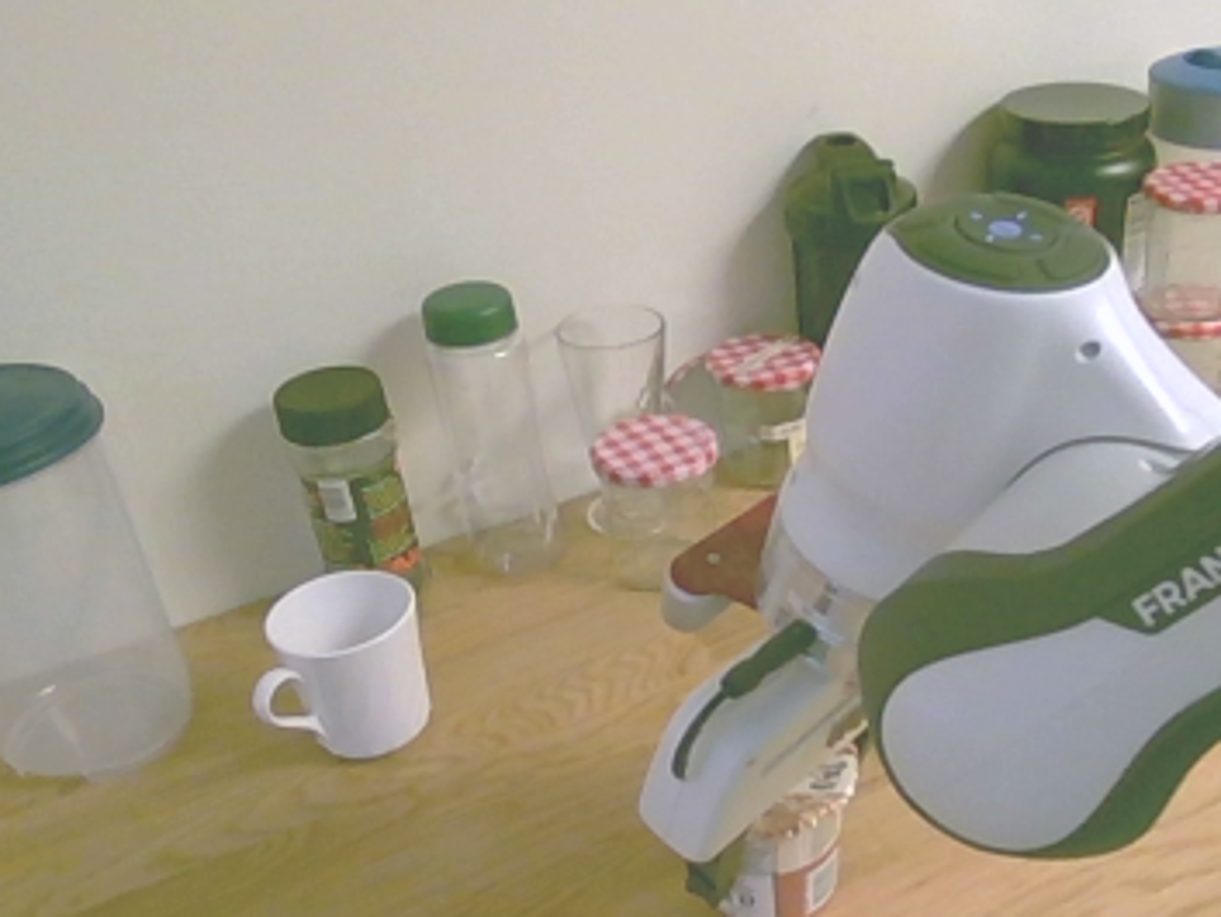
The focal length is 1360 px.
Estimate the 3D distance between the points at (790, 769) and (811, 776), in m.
0.143
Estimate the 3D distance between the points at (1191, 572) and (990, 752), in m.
0.076
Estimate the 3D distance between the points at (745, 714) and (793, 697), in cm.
2.2
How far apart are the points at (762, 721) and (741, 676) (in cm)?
2.2
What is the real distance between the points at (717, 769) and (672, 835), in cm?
4.7
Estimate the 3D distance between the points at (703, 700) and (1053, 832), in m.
0.168
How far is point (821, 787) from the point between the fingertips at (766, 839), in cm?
4.1
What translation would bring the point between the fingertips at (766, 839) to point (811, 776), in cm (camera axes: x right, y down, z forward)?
2.3, -2.9, 1.9
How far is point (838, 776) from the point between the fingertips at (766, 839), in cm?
4.8
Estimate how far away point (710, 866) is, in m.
0.624
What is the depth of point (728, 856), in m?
0.602
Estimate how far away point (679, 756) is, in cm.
50.3
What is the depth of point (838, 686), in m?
0.536
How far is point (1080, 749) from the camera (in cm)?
36.1
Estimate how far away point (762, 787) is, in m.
0.542
